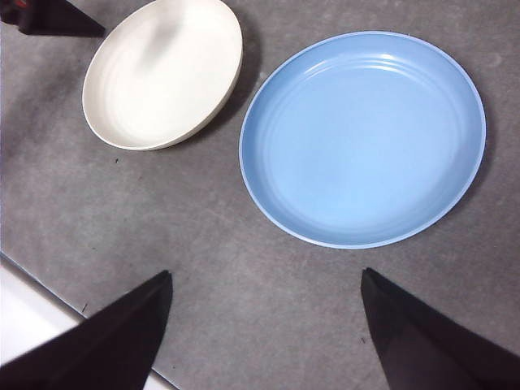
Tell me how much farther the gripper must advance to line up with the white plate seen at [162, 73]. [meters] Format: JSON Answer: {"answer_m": 0.349}
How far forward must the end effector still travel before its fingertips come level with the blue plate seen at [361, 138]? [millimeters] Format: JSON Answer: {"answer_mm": 217}
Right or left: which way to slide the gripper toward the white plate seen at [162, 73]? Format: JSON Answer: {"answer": "left"}
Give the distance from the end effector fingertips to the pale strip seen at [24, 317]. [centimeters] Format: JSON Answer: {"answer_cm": 37.1}
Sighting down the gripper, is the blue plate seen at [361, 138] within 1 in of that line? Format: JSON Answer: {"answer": false}
